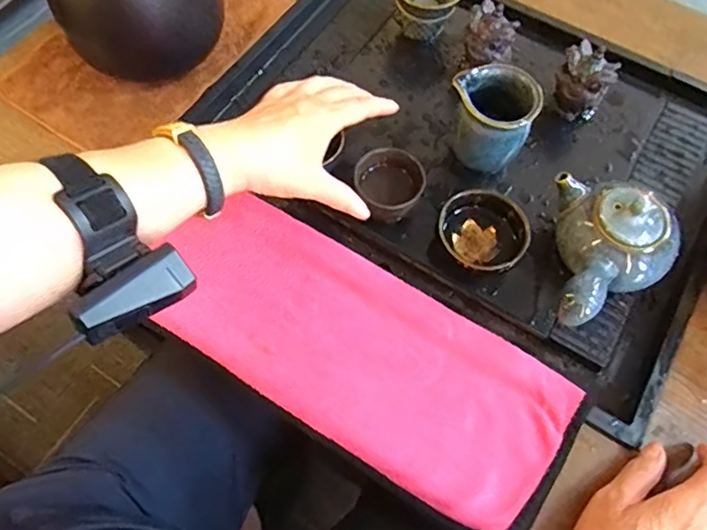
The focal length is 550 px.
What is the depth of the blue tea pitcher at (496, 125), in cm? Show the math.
Edges: (495, 63), (495, 173)
Actual size ≈ 9.9 cm
Size in pixels = 173 - 63 = 110 px
Distance = focal length × actual size / size in pixels = 550 × 9.9 / 110 = 49.5 cm
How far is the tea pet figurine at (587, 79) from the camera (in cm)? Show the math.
Edges: (602, 46), (569, 121)
Actual size ≈ 7.8 cm
Size in pixels = √((602 - 569)² + (121 - 46)²) = 82 px
Distance = focal length × actual size / size in pixels = 550 × 7.8 / 82 = 52.3 cm
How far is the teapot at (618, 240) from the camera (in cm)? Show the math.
Edges: (568, 172), (568, 326)
Actual size ≈ 12.3 cm
Size in pixels = 326 - 172 = 154 px
Distance = focal length × actual size / size in pixels = 550 × 12.3 / 154 = 43.9 cm
